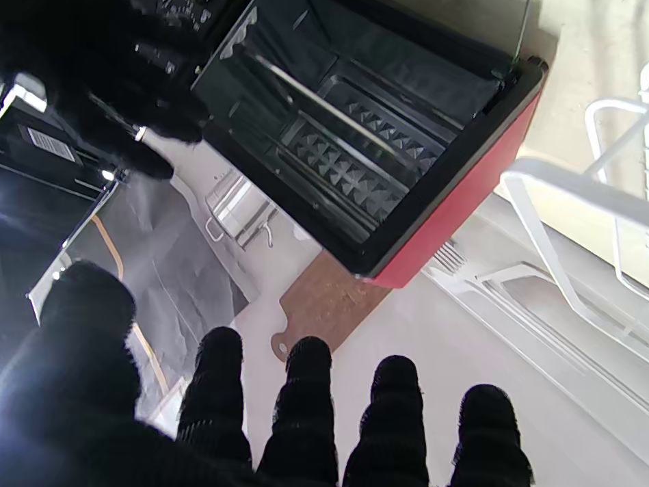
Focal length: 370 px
The depth of the spot at <559, 348> is fifty-two centimetres.
The spot at <115, 218> appears at a camera distance of ninety-seven centimetres.
Of the two, the spot at <448, 167> and the spot at <356, 150>, the farther is the spot at <356, 150>.
